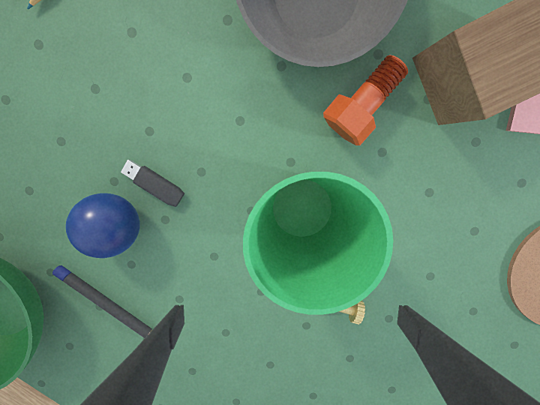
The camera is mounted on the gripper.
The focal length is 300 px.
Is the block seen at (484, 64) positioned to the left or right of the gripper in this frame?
Right for the block seen at (484, 64).
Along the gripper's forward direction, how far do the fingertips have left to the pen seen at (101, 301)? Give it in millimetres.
109 mm ahead.
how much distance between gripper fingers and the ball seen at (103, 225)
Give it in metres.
Around 0.145 m to the ball seen at (103, 225).
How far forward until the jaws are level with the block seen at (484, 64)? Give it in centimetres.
5.9 cm or so.
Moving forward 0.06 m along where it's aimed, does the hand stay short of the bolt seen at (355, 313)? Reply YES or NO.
YES
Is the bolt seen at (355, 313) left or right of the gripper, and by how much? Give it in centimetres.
Something like 6.1 cm to the right.
